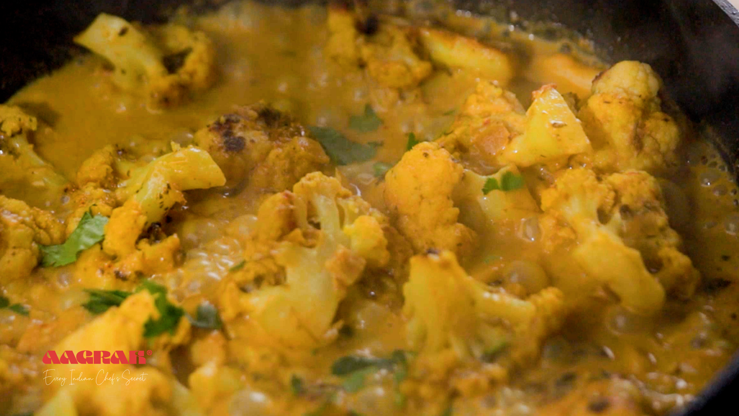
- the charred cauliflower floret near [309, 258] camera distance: 26 cm.
